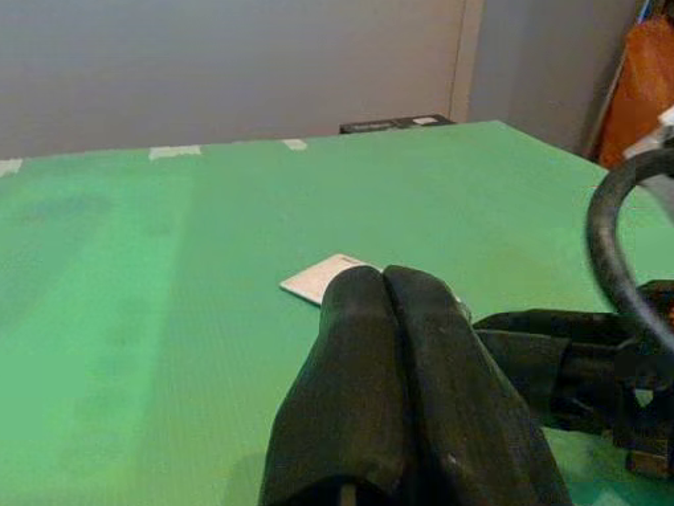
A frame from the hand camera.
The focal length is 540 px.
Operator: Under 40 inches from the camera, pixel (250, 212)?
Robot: Yes
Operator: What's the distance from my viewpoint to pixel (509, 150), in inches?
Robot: I'd say 20.1 inches.
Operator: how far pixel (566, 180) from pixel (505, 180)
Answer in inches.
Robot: I get 2.2 inches.
